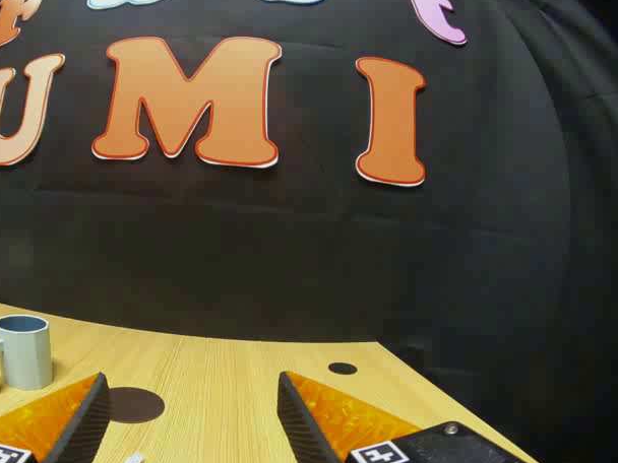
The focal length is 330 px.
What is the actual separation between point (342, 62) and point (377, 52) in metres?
0.10

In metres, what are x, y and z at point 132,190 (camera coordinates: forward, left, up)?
(0.538, 0.324, 0.091)

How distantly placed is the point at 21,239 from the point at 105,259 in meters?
0.22

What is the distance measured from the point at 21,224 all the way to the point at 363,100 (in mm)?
786

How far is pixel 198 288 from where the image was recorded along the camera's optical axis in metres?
0.59

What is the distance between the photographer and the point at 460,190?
2.166 feet

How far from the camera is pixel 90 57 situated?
47.6 centimetres

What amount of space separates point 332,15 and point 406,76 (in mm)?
211

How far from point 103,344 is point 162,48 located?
668 mm

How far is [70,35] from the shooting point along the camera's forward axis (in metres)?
0.46

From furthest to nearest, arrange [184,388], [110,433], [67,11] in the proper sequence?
[67,11]
[184,388]
[110,433]

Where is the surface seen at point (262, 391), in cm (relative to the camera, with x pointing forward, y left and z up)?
(42.8, 5.0, -26.7)

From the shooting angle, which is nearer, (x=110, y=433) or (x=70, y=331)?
(x=110, y=433)

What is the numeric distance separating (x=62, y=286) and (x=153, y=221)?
0.28 metres

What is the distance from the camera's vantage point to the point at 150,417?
0.29 meters

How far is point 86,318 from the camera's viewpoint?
1.824ft

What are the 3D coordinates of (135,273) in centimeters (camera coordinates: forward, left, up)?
(56.5, 33.4, -9.6)

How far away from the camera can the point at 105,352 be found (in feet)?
1.42

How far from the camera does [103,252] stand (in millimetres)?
545

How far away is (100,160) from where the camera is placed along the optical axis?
516 millimetres

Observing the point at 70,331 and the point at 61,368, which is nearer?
the point at 61,368

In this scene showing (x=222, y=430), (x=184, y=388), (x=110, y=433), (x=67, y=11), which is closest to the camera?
(x=110, y=433)

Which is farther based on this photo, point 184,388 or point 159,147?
point 159,147
